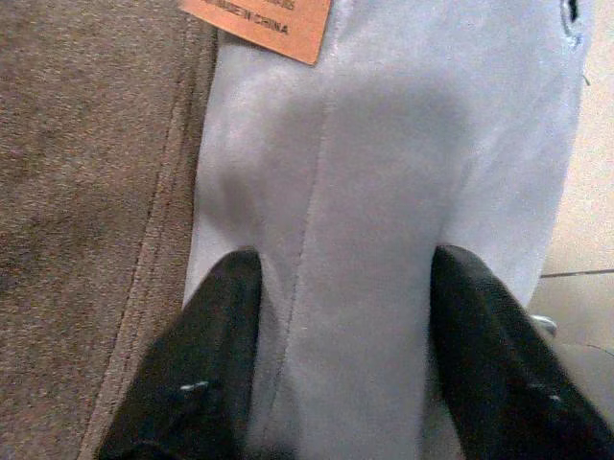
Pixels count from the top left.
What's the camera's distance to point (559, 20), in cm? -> 10.5 cm
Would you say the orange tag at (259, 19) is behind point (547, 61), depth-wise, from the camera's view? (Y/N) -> N
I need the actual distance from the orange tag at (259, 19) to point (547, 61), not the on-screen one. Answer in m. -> 0.080 m
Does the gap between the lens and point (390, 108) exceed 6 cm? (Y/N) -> Y
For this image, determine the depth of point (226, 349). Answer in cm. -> 6.6 cm
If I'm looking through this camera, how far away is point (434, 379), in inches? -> 3.3 in
